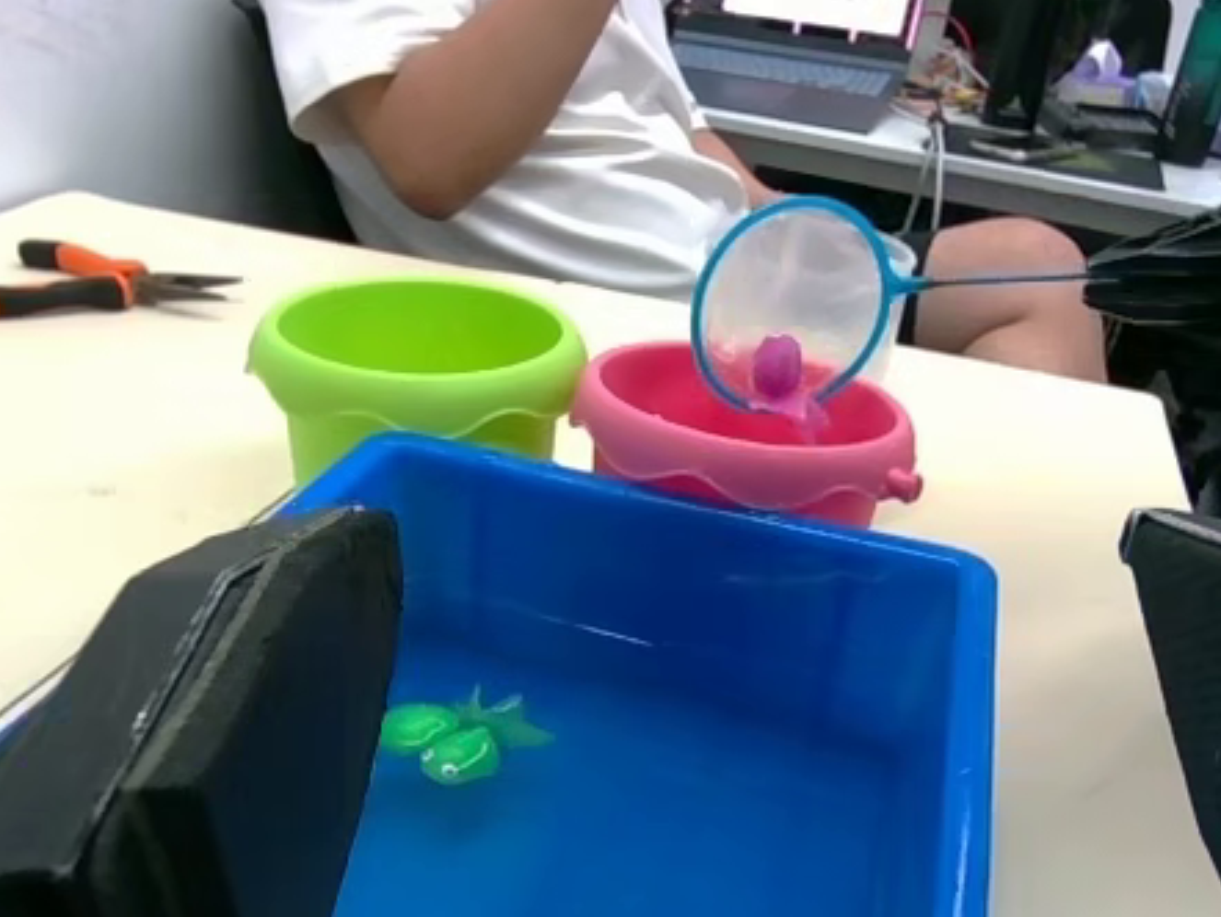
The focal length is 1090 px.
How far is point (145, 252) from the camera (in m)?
0.677
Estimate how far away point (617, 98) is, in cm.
90.6
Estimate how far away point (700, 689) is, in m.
0.340
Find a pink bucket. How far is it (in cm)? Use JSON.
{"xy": [664, 432], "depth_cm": 32.3}
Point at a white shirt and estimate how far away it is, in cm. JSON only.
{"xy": [614, 203], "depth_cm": 88.5}
